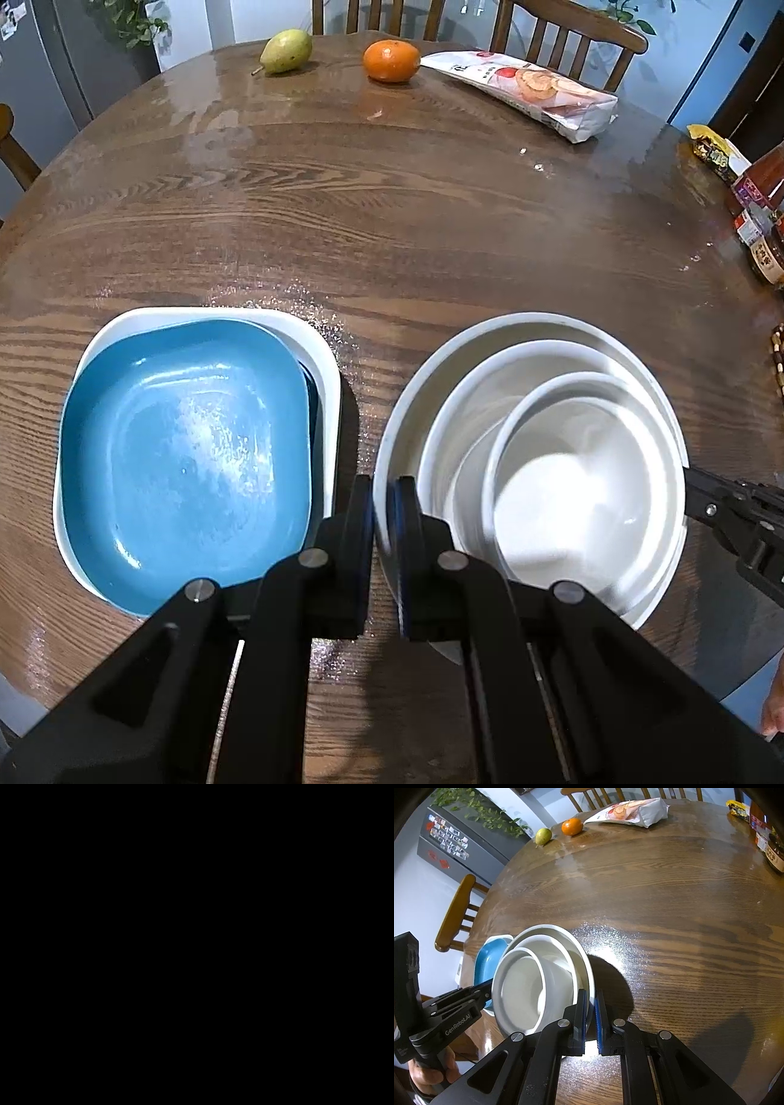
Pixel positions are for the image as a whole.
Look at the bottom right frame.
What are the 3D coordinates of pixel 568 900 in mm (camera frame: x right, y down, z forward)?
(-32, -90, 236)

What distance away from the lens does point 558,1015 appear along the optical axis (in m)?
0.11

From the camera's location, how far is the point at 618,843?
9.24 inches

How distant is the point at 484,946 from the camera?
25.6cm

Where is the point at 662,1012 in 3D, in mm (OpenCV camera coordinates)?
(74, 58, 129)

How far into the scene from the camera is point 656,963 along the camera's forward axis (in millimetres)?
147

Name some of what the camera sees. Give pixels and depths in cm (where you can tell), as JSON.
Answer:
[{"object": "blue plate", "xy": [486, 958], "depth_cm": 26.7}, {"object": "chair", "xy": [455, 912]}, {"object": "fridge", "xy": [455, 846]}]

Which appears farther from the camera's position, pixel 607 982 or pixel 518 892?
pixel 518 892

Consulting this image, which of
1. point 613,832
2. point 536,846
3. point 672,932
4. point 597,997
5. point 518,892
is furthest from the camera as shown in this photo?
point 536,846

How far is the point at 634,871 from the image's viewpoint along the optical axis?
0.642 ft

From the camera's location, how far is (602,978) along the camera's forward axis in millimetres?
169

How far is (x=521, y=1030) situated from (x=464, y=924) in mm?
701

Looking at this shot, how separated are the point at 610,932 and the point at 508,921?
0.839 ft

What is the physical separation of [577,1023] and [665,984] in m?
0.10

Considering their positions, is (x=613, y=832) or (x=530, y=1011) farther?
(x=613, y=832)

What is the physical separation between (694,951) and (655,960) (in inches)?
1.78

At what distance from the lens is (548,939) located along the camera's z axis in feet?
0.44

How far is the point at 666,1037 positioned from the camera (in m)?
0.06
